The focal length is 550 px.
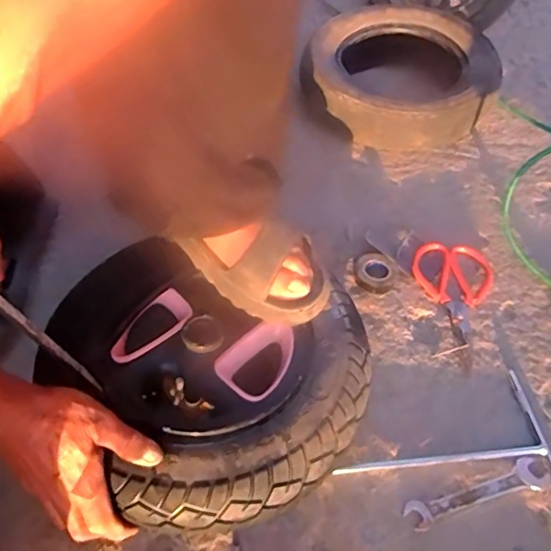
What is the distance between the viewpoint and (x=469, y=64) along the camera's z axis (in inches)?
37.54

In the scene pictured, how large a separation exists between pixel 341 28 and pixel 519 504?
83.3 cm

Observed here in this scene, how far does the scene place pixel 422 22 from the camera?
101.1 cm

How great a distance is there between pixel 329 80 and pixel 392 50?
40.7cm

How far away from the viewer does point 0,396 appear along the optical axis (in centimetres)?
37.8

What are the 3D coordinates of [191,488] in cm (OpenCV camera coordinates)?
(-7.2, 18.1, 46.2)

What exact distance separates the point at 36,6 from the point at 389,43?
107.5 cm

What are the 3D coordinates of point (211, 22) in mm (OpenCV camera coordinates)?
(-50, -198, 427)

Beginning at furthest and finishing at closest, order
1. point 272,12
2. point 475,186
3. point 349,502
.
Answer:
point 475,186, point 349,502, point 272,12

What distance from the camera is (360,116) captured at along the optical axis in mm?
876

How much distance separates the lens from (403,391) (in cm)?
63.8

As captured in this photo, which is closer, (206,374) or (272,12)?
(272,12)

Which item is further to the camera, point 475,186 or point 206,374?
point 475,186

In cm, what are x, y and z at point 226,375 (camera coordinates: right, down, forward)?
(-5.0, 10.1, 54.7)

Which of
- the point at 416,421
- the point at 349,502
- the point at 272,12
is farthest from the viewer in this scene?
the point at 416,421

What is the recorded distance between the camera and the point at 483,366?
25.86 inches

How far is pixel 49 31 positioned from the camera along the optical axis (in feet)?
0.988

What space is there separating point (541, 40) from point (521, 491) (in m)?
1.050

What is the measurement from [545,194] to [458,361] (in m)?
0.372

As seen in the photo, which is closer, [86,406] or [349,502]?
[86,406]

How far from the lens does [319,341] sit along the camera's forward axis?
22.57 inches

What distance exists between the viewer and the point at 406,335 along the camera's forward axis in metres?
0.684

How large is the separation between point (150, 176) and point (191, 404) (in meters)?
0.247
